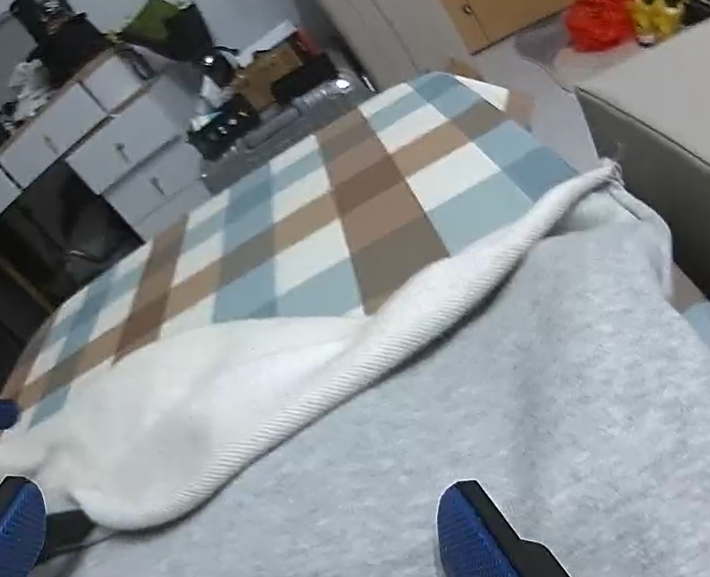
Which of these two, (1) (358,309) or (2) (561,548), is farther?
(1) (358,309)

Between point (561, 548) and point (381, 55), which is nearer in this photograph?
point (561, 548)

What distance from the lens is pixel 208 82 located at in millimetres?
1284

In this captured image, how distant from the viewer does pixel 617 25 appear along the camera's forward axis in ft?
4.125

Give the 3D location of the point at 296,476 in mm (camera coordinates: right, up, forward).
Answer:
(-17, -57, 158)

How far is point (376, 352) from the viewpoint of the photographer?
0.581ft

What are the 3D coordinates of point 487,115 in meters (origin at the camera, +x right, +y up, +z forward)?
(0.104, 0.131, 0.398)

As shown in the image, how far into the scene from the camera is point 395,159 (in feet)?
1.404

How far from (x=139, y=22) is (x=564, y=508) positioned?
1600 millimetres

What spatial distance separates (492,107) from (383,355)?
0.970 ft

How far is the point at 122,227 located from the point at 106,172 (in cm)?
26.7

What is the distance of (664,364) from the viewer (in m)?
0.130

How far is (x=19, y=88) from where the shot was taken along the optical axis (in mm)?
1413

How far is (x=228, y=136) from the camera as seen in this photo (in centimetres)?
121.8

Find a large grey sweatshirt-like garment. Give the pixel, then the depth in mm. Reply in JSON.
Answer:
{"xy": [314, 545], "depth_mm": 136}

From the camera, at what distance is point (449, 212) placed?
13.01 inches

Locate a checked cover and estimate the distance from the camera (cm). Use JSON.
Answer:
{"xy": [289, 216], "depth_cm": 45.7}

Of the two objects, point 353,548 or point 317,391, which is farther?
point 317,391

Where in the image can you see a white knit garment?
(227, 393)

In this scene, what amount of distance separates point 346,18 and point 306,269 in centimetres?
109.8
